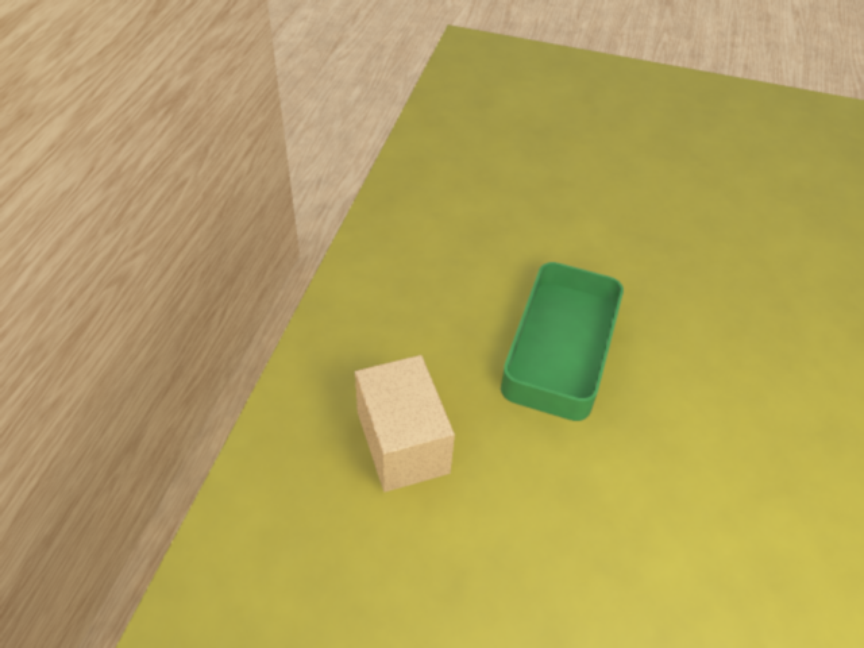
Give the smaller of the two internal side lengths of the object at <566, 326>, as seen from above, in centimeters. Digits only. 9
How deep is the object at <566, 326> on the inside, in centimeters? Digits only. 3
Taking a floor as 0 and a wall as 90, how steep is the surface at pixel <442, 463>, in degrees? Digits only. 90
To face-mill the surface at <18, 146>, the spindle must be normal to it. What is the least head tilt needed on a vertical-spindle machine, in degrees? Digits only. 90
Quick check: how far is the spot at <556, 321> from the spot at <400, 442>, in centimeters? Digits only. 28
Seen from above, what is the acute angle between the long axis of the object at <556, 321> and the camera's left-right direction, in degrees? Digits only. 71
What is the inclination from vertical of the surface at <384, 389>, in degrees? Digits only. 90
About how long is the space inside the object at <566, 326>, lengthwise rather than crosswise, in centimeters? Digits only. 18
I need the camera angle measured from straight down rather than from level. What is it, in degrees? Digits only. 40
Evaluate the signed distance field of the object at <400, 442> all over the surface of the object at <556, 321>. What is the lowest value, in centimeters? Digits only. 9
